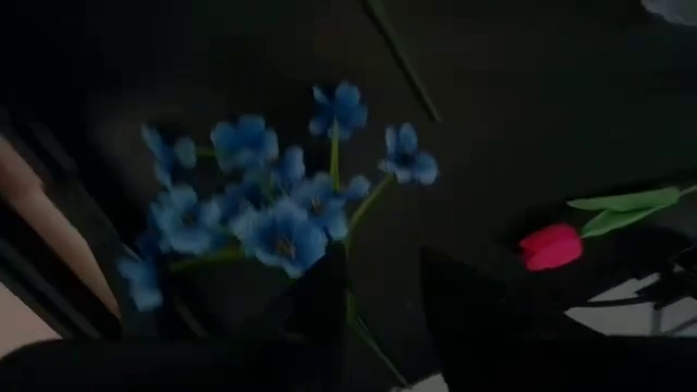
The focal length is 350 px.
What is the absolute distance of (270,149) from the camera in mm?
219

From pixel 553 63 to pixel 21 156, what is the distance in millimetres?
333

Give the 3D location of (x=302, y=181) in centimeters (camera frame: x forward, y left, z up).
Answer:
(23.1, 3.2, 1.2)

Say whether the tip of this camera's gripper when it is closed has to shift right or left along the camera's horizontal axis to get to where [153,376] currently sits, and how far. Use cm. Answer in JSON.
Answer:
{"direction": "left", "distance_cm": 3.1}

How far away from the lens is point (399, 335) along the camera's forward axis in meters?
0.32

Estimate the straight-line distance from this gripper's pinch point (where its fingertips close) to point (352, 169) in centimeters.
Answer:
14.0

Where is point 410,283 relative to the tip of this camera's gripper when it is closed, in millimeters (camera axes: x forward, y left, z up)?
(191, -40, -52)

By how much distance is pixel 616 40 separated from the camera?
26.1 centimetres

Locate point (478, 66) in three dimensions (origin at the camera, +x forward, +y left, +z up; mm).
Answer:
(239, -87, 90)

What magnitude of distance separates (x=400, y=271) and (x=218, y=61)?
202 millimetres

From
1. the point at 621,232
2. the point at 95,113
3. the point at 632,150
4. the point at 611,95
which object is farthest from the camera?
the point at 621,232

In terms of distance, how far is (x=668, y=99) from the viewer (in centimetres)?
30.1

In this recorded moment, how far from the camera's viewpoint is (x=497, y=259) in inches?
12.50

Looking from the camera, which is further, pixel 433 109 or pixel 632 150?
pixel 632 150

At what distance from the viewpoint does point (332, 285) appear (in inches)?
3.25

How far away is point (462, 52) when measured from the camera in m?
0.23

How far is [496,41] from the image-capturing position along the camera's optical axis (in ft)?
0.77

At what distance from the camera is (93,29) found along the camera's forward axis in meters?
0.17

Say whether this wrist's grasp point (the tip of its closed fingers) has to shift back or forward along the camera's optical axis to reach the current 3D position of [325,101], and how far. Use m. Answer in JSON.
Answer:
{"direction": "forward", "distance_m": 0.110}

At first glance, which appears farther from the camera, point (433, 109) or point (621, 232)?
point (621, 232)

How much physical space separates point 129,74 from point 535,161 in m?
0.29

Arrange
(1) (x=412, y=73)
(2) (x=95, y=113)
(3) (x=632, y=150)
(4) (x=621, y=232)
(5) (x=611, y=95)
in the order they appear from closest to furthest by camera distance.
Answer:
(2) (x=95, y=113), (1) (x=412, y=73), (5) (x=611, y=95), (3) (x=632, y=150), (4) (x=621, y=232)

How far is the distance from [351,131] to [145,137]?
0.399 ft

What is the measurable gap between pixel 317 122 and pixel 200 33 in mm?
80

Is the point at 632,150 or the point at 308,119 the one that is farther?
the point at 632,150

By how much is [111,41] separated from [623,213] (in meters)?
0.41

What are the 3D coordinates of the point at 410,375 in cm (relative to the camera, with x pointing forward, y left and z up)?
(35.0, -5.9, -17.5)
